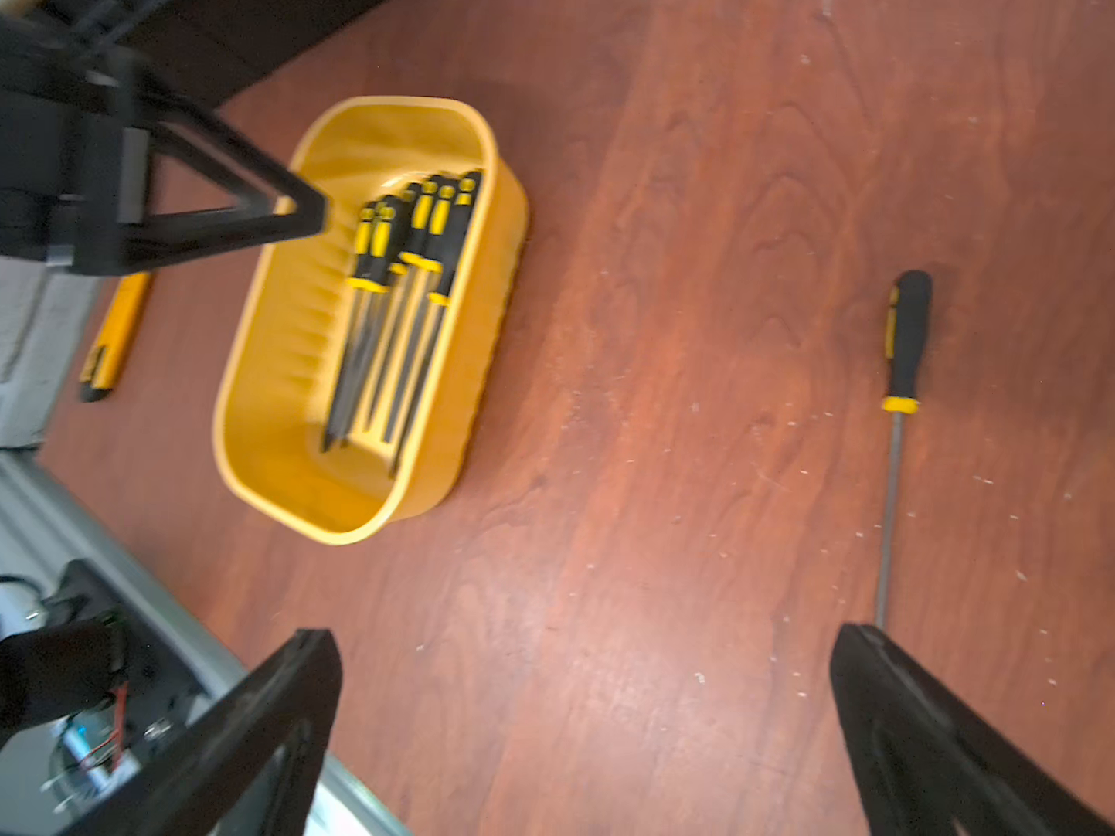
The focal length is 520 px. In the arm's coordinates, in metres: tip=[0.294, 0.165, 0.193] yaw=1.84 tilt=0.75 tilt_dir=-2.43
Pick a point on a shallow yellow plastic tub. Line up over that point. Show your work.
Shallow yellow plastic tub: pixel (378, 142)
Spot straight below the gripper: (724, 546)
Gap right in the image ≈ -0.222 m
Gap up in the image ≈ 0.245 m
Image right, in the arm's axes = (cos(yaw), sin(yaw)) = (cos(1.84), sin(1.84)) = (-0.266, 0.964)
Image up, in the arm's axes = (-sin(yaw), cos(yaw)) = (-0.964, -0.266)
Move = gap right · image right + gap up · image up = -0.222 · (-0.266, 0.964) + 0.245 · (-0.964, -0.266) = (-0.177, -0.279) m
New position = tip + move = (0.294, 0.165) + (-0.177, -0.279) = (0.117, -0.114) m
Length of the move = √((-0.177)² + (-0.279)²) = 0.330 m
Lined up to begin with (within 0.02 m)? 0.330 ≥ 0.02, so no
